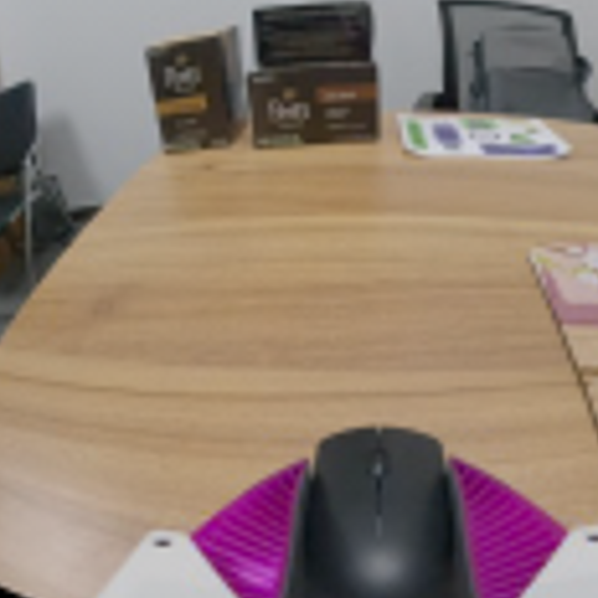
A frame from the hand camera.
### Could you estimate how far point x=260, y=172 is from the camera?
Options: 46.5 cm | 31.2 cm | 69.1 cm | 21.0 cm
46.5 cm

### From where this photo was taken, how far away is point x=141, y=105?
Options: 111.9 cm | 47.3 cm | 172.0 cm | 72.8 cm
172.0 cm

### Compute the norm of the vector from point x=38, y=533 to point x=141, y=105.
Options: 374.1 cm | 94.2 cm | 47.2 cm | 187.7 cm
187.7 cm

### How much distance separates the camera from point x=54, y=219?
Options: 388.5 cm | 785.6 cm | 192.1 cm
192.1 cm

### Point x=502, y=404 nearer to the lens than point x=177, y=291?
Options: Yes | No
Yes

